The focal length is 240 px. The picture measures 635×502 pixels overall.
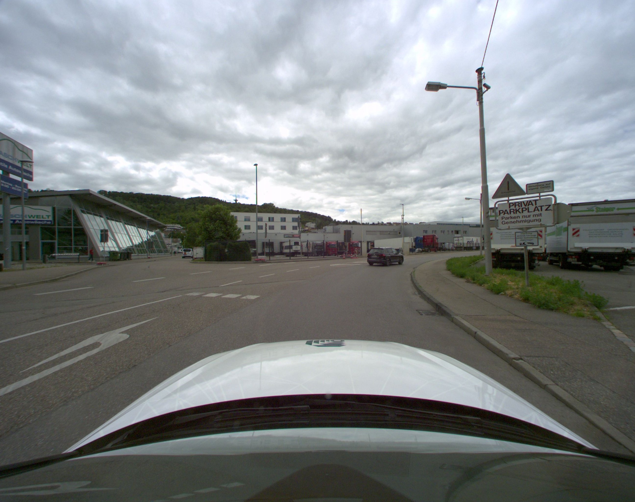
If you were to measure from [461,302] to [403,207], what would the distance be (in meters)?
40.4

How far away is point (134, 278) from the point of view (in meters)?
11.9

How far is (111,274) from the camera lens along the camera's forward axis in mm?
14019

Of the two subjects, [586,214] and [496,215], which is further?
[586,214]

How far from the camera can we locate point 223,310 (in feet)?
19.4

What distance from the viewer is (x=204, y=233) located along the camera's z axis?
36.5 metres

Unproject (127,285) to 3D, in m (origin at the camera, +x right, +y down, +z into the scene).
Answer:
(-7.78, 1.42, 9.48)

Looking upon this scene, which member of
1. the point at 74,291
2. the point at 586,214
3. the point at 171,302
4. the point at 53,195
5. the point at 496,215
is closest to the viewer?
the point at 171,302

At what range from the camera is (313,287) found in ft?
31.3

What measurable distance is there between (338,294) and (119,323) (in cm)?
573

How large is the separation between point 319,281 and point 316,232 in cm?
6872

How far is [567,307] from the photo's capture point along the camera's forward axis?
517 cm

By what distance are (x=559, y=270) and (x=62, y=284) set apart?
23781 millimetres

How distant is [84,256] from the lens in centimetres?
3142

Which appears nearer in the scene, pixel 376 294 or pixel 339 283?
pixel 376 294

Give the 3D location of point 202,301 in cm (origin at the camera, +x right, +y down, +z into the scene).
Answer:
(-341, 147, 679)

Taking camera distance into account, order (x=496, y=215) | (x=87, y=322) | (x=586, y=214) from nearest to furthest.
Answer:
(x=87, y=322)
(x=496, y=215)
(x=586, y=214)

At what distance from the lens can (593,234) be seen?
12.1 m

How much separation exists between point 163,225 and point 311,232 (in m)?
45.7

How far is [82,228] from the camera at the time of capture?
31292 millimetres

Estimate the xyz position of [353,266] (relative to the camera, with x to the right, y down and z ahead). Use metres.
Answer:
(2.57, 1.35, 19.43)

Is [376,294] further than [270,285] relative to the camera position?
No

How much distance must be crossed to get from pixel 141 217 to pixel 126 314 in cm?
5941
